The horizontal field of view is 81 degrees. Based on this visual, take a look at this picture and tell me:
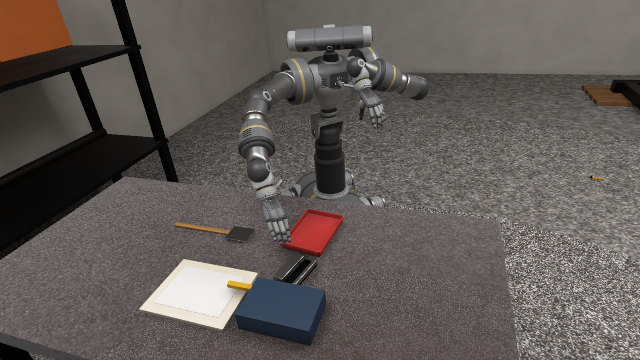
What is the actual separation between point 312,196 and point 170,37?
3.293m

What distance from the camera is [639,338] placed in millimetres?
1813

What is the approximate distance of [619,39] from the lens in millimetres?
5127

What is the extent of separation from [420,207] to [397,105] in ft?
7.616

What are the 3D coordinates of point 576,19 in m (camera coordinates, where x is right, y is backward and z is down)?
(3.515, -5.161, -2.200)

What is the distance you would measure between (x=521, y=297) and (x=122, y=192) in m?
2.127

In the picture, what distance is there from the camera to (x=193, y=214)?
152.9 cm

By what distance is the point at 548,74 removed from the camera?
557.2 cm

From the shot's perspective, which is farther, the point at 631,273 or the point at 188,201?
the point at 631,273

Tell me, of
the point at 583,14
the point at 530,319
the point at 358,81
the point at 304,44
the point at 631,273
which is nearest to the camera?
the point at 358,81

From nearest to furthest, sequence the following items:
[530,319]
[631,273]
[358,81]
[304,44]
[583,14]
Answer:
[358,81] < [304,44] < [530,319] < [631,273] < [583,14]

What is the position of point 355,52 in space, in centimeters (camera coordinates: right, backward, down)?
(16.2, -172.1, -58.3)

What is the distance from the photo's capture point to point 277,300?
102.9 centimetres

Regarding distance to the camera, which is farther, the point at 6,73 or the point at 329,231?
the point at 6,73

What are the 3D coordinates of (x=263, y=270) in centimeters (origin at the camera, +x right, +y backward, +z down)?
(-18.3, -122.0, 29.3)

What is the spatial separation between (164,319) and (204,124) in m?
3.962

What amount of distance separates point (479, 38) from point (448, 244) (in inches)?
209.52

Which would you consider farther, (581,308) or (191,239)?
(581,308)

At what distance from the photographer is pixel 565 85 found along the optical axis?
509.2 centimetres

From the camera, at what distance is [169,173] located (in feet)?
9.957

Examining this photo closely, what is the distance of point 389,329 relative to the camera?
0.995 m

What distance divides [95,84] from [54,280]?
2.792m

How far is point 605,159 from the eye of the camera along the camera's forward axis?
3.309m
